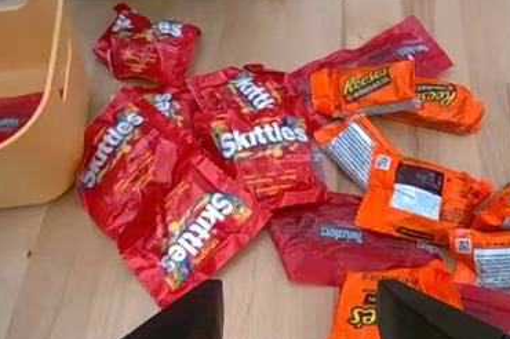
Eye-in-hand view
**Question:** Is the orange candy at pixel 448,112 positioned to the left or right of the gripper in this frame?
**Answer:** right

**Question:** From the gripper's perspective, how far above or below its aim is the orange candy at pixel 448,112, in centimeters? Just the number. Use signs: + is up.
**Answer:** 2.5

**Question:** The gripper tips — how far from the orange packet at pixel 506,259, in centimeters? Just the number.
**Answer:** 18.7

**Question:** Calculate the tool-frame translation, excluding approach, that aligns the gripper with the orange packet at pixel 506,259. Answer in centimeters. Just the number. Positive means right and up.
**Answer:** (12.5, -4.8)

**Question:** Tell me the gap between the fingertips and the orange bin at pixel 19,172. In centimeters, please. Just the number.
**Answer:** 20.5

